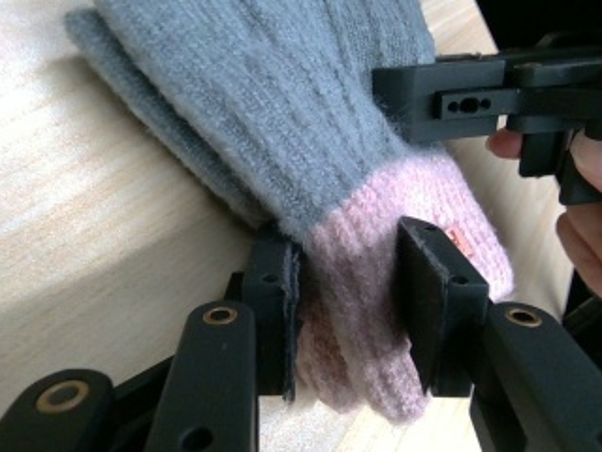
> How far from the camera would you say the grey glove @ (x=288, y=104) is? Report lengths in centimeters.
11
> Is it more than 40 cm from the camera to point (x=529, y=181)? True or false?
false
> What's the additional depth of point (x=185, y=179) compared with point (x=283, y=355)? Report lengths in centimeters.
3
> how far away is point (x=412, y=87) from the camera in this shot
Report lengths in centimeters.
12
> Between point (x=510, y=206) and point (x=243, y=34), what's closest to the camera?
point (x=243, y=34)
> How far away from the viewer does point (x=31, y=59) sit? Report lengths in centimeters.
9
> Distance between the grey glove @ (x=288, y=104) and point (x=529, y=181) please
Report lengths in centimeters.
23
